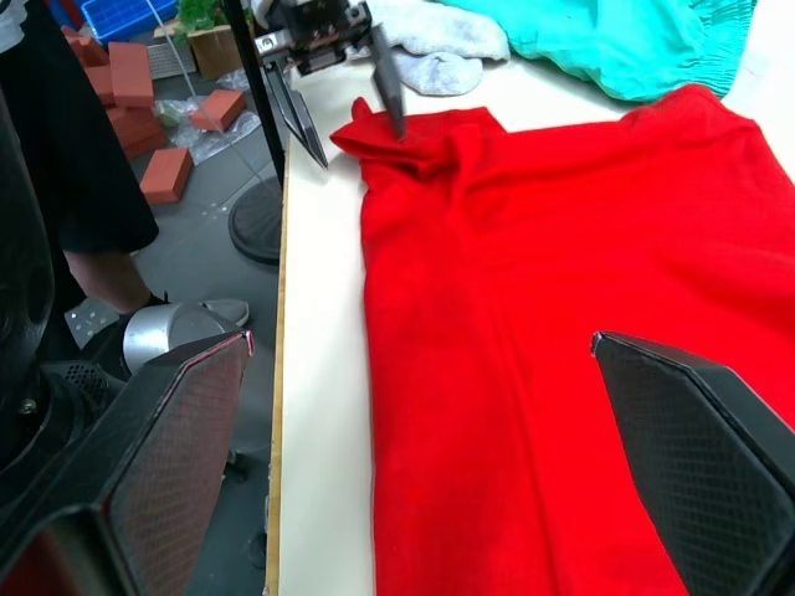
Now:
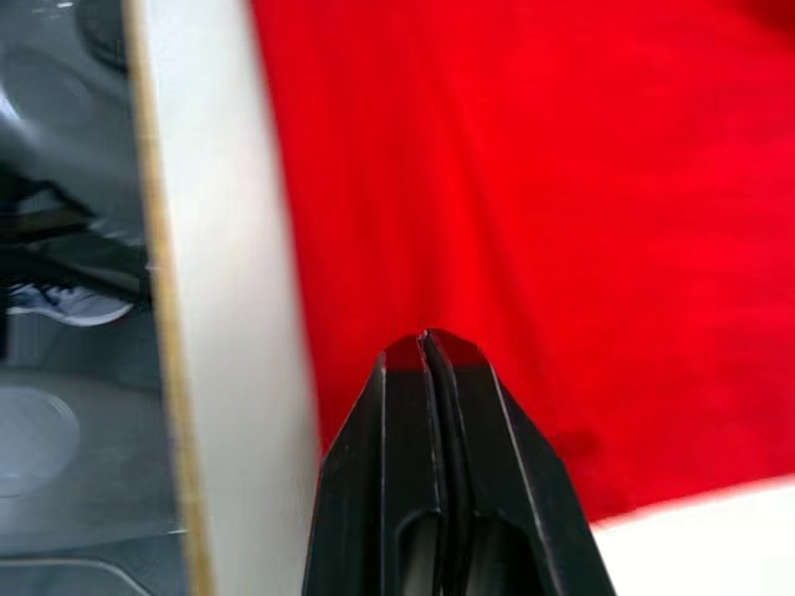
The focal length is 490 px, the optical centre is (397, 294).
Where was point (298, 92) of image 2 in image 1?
[419, 420]
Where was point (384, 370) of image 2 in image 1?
on the gripper
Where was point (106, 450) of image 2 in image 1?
out of view
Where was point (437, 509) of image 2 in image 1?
on the gripper
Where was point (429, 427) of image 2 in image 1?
on the gripper
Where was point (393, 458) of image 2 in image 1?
on the gripper
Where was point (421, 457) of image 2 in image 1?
on the gripper
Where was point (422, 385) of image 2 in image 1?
on the gripper
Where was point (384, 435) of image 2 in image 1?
on the gripper
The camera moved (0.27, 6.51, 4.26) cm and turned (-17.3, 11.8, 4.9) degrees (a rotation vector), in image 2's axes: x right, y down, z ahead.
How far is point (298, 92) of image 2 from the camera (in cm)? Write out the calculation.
Match in image 1: (419, 420)
Lens distortion: small
Corrected for the turn = (419, 420) rotated by (17.3, -11.8, -4.9) degrees = (322, 272)
Parallax in y = 272 - 92 = 180 px
Pixels from centre = 272 - 294 = -22 px
Depth = (focal length · move down - pixels from centre · move ahead) / parallax = (490 · 6.51 - (-22) · 4.26) / 180 = (3189.9 - (-93.72)) / 180 = 3283.62 / 180 = 18.2 cm
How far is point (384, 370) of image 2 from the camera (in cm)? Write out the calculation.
Match in image 1: it moves with the camera, so can't triangulate
Depth by eye ≈ 7.5 cm
